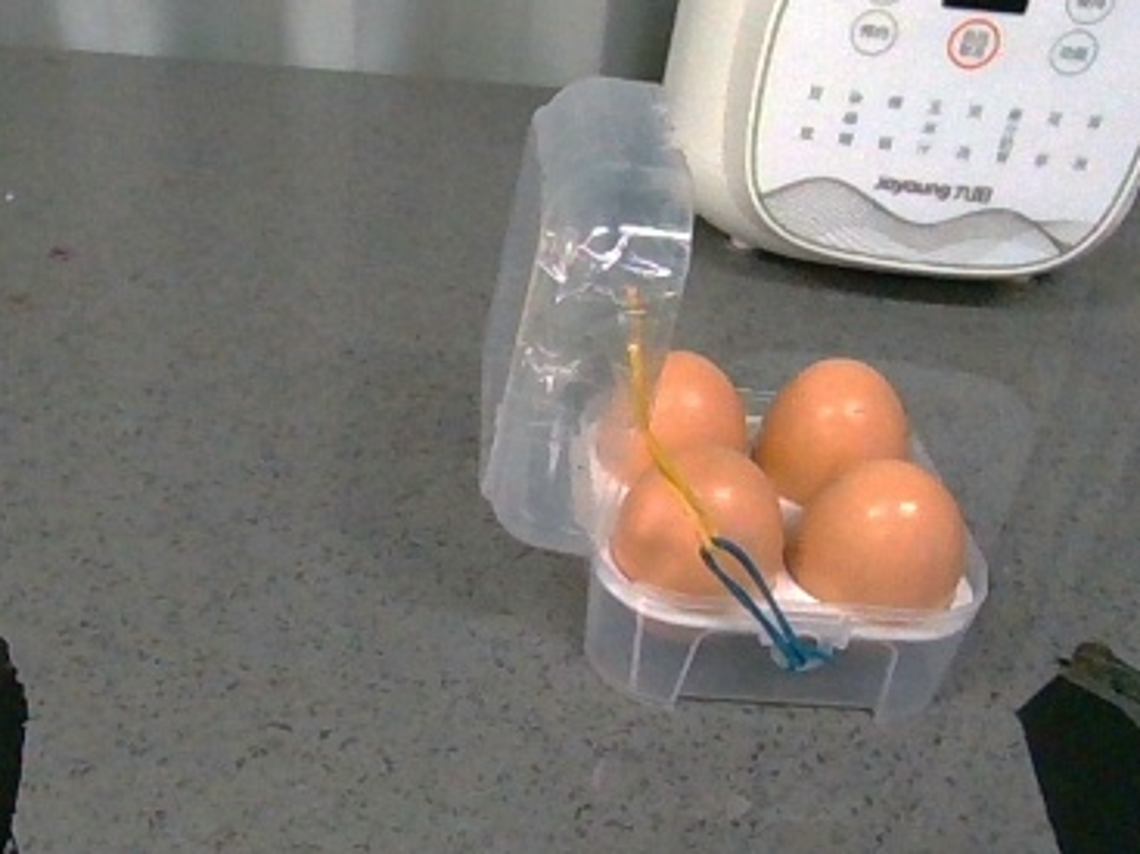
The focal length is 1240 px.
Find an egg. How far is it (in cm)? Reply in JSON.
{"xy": [883, 541], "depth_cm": 29.9}
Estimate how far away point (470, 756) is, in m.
0.30
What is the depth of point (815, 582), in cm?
30.6
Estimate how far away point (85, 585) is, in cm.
34.5
